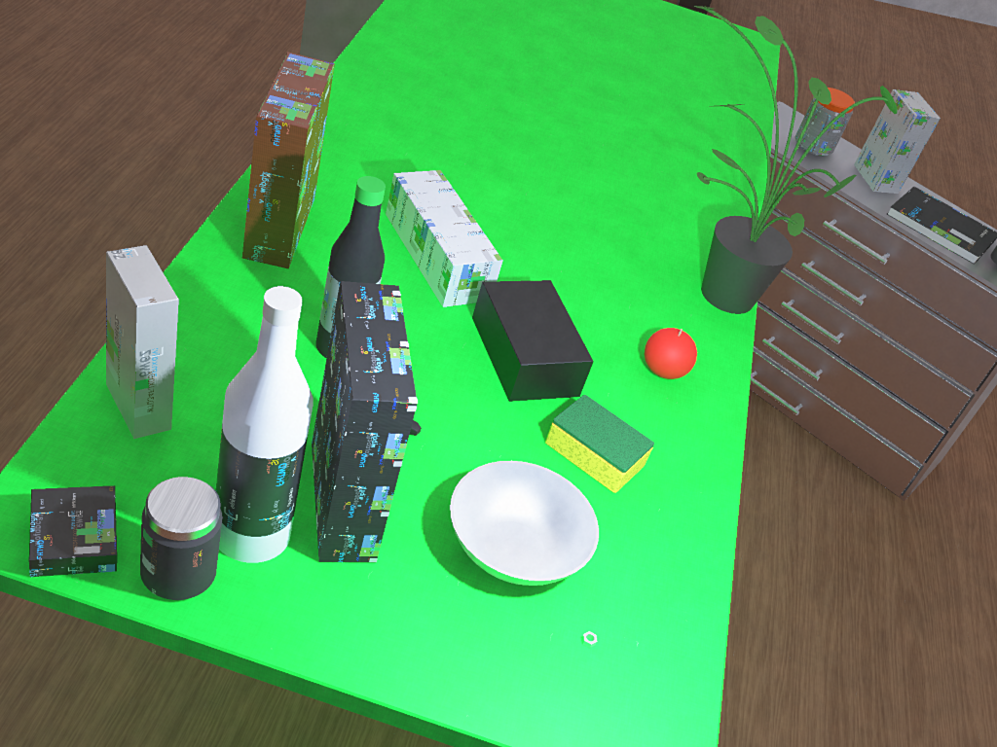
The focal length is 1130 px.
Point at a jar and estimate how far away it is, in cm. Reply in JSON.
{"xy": [180, 538], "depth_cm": 97.4}
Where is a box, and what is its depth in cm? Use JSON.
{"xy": [72, 531], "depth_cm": 103.3}
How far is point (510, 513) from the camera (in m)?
1.200
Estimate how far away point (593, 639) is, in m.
1.107
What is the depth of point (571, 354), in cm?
132.7
